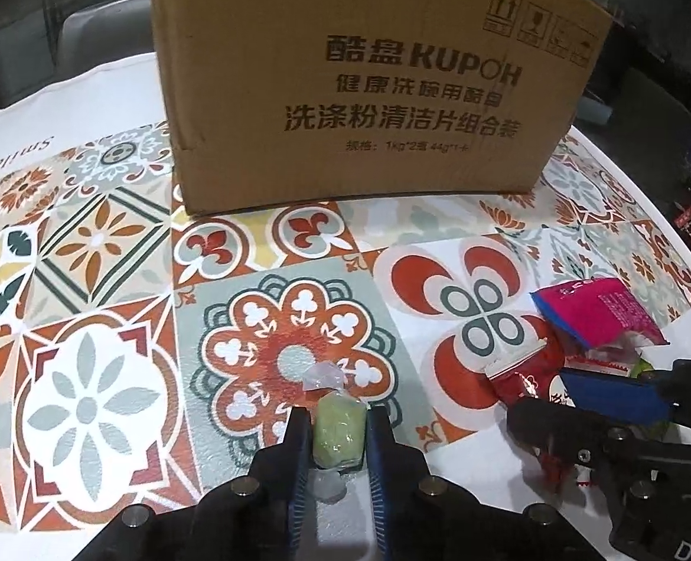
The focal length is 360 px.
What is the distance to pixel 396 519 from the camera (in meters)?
0.066

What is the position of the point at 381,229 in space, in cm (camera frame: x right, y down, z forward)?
(1.9, -2.8, 19.4)

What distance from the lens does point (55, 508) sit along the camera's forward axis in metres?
0.084

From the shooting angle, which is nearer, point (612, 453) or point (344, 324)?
point (612, 453)

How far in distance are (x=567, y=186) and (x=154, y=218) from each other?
0.317 meters

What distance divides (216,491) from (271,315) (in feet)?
0.293

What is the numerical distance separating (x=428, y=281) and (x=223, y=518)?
0.461 ft

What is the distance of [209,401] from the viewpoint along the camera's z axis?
0.124 metres

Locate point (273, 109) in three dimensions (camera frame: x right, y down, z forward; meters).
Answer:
(-0.031, -0.076, 0.145)

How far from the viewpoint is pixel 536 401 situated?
11.4 cm

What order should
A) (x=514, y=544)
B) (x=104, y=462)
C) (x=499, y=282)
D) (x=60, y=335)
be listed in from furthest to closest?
(x=499, y=282) → (x=60, y=335) → (x=104, y=462) → (x=514, y=544)

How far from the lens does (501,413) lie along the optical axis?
13.5 centimetres

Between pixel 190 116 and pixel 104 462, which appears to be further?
pixel 190 116

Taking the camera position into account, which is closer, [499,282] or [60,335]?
[60,335]

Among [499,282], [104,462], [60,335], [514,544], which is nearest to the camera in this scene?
[514,544]

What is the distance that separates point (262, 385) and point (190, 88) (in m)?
0.123

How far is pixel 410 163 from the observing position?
19.3cm

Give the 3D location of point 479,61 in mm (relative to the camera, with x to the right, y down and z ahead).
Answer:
(65, -109, 145)

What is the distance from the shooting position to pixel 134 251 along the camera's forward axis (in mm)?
166

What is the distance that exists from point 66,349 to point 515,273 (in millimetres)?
233

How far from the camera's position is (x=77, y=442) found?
0.340 feet

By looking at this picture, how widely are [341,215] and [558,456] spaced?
156 mm

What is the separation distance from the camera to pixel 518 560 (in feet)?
0.170
